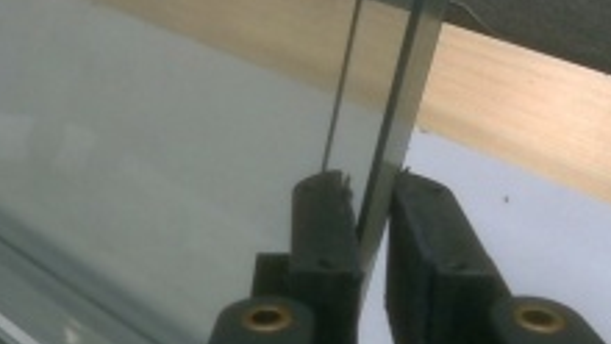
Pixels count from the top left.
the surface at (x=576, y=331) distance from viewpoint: 6.6 cm
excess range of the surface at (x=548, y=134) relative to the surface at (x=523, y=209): 5.1 cm
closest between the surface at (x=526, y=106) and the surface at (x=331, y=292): the surface at (x=331, y=292)
